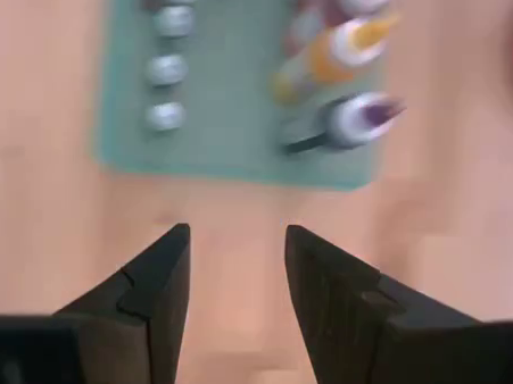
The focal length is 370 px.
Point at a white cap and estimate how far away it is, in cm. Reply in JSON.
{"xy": [175, 16], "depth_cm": 25.3}
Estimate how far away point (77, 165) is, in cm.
27.3
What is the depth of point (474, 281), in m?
0.34
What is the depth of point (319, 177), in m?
0.31
